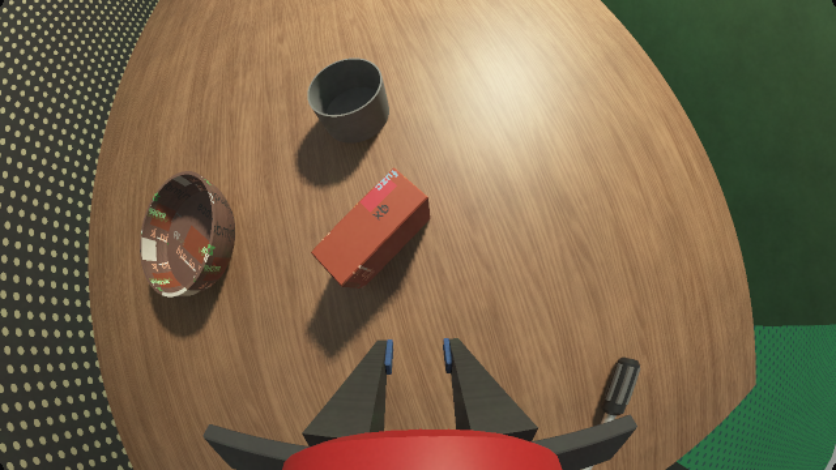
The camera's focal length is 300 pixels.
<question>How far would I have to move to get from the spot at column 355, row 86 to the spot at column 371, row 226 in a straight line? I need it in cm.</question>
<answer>14.0</answer>
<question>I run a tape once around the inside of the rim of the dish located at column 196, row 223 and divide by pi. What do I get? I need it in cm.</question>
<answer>9.6</answer>
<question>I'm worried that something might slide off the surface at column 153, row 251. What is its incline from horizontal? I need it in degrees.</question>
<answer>82</answer>
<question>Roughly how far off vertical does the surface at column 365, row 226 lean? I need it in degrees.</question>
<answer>90</answer>
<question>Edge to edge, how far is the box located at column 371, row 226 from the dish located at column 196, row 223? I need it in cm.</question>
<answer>8.7</answer>
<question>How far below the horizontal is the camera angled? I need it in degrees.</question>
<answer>78</answer>
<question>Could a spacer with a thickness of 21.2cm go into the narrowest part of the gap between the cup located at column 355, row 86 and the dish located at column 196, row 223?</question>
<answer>no</answer>
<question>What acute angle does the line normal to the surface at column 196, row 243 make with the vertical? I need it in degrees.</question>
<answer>0</answer>
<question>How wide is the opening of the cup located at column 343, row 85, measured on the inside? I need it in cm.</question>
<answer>5.3</answer>
